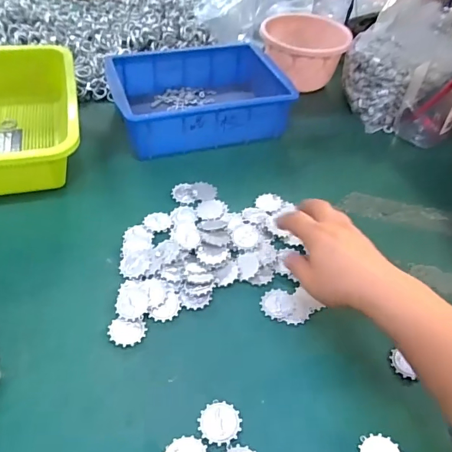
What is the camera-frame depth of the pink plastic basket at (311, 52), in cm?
71.2
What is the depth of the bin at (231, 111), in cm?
63.6
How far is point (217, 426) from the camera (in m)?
0.34
